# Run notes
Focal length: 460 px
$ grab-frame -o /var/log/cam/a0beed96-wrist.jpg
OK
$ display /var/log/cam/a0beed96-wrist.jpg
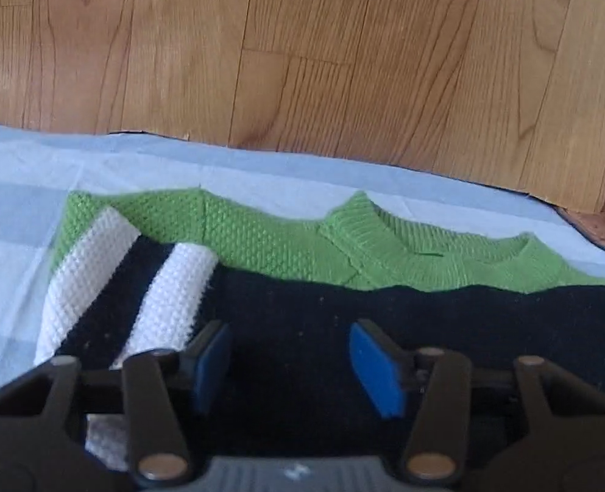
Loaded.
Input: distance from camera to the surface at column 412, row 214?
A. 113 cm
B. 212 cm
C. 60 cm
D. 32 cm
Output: D
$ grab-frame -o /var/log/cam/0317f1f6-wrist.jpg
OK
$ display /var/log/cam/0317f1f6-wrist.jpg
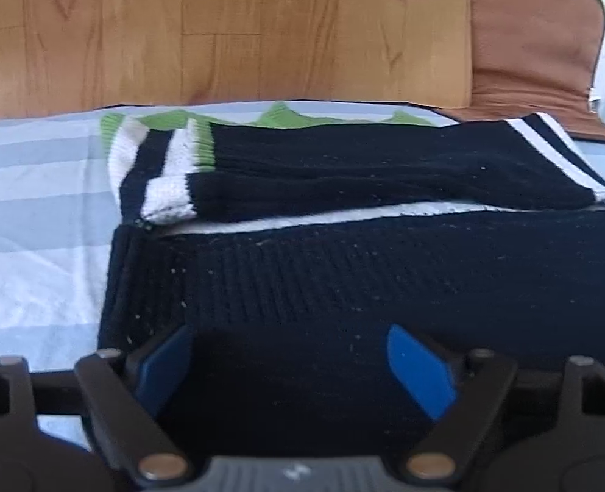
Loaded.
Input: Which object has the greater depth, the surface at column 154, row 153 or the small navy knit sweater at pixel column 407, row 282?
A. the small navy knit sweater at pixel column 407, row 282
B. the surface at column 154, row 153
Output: B
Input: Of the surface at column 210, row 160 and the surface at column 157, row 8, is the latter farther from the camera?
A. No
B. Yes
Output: B
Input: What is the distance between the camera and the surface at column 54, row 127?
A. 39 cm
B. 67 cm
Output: A
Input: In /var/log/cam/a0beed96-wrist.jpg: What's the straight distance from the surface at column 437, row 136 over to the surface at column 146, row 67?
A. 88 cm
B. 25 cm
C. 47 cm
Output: B
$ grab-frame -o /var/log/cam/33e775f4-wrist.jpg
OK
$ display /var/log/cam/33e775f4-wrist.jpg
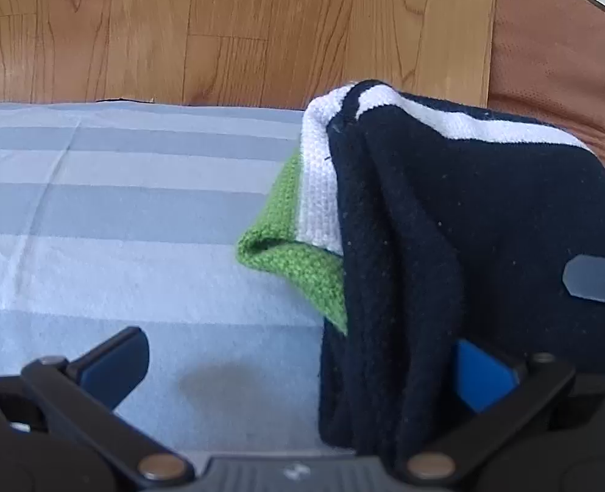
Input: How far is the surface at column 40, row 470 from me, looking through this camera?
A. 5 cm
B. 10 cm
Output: A
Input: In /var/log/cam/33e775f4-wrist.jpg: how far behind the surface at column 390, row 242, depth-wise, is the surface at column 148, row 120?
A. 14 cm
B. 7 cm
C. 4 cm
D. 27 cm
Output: D
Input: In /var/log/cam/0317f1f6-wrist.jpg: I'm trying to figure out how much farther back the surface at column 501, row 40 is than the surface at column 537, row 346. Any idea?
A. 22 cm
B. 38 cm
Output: B
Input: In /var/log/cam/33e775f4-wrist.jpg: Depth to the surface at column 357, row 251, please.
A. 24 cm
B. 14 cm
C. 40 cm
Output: B
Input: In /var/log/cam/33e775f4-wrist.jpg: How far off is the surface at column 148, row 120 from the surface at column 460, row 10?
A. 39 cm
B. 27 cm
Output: A
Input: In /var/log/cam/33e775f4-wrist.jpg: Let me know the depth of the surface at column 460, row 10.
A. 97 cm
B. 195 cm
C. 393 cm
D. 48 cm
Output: D
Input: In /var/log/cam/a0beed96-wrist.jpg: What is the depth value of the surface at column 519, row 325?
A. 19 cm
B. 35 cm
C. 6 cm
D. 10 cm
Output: A
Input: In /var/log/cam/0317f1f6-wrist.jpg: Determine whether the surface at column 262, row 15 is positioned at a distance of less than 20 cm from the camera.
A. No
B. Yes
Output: A
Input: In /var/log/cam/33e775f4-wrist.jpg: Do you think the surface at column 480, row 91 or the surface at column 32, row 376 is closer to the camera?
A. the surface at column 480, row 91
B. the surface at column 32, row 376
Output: B
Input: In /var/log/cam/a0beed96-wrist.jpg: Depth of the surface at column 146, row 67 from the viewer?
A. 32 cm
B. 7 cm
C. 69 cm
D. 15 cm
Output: A
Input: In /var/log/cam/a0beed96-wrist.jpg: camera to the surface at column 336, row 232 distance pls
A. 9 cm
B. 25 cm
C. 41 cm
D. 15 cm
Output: B
